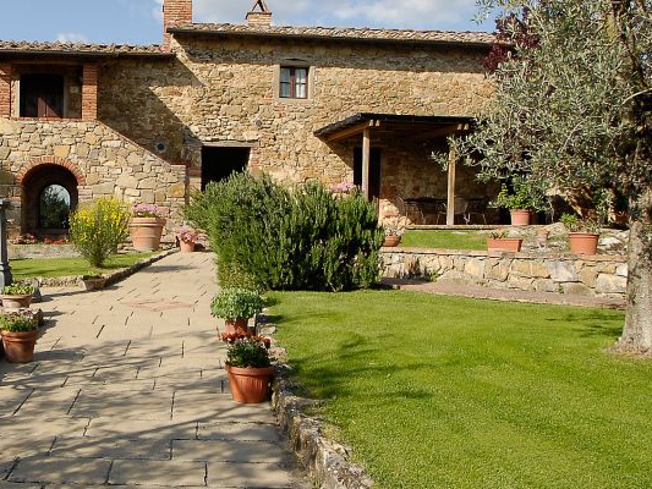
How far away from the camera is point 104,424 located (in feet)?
16.2

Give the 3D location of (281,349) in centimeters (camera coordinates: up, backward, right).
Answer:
(-98, -693, -45)

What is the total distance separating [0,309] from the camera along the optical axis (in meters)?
8.47

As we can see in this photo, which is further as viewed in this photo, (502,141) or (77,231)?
(77,231)

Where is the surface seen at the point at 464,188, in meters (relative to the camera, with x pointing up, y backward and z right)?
(1.42, -20.02, 3.31)

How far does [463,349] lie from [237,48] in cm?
1351

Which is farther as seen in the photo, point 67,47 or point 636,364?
point 67,47

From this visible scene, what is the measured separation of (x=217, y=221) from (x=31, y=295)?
11.7 ft

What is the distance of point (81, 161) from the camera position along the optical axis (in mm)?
17014

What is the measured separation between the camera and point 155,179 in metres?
17.7

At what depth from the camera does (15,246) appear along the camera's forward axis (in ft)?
49.0

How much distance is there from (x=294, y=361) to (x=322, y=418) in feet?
5.48

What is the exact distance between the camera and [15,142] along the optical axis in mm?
16496

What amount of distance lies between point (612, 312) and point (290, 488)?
6.69m

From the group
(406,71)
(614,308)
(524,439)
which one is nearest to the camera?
(524,439)

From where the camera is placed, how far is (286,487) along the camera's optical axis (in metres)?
4.16

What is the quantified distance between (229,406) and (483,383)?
1957 millimetres

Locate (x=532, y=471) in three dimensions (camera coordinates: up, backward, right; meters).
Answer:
(-1.22, -4.23, 1.05)

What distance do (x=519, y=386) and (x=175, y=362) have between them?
2.95m

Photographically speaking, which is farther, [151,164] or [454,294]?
[151,164]

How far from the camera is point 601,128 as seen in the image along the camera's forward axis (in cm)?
657

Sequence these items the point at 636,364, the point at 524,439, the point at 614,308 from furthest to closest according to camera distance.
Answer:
1. the point at 614,308
2. the point at 636,364
3. the point at 524,439

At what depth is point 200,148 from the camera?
18.4 m
